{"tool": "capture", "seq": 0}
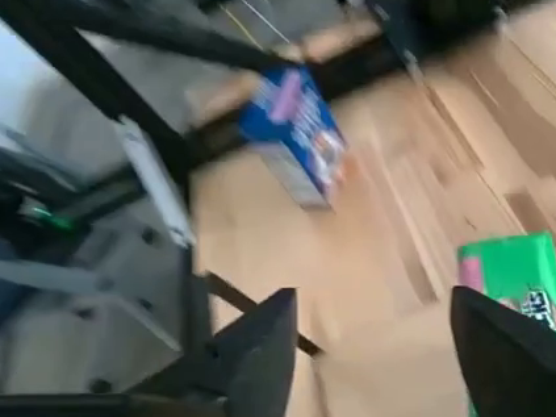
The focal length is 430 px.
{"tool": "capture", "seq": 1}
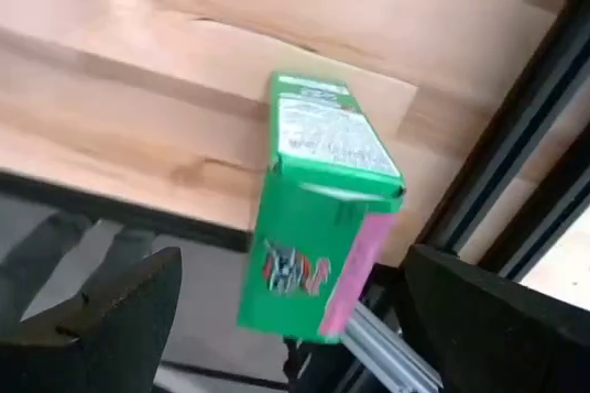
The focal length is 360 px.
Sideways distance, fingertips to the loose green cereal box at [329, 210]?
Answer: 0.3 inches right
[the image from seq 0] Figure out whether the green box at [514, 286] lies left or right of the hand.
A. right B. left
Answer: A
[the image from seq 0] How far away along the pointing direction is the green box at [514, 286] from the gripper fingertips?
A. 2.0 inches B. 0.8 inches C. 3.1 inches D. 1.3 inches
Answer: A
